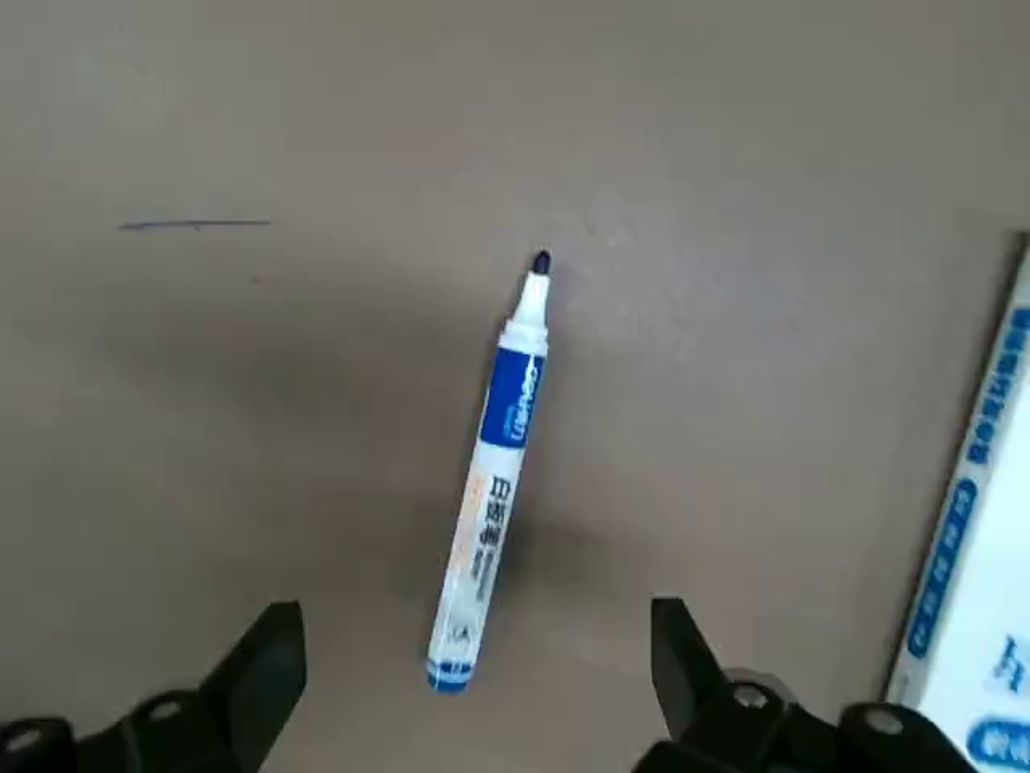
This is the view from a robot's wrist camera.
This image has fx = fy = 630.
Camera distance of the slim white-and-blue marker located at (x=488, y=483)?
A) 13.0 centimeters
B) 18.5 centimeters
B
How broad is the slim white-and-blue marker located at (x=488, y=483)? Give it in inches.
0.6 inches.
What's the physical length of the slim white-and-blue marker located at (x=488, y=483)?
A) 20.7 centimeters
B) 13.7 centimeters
B
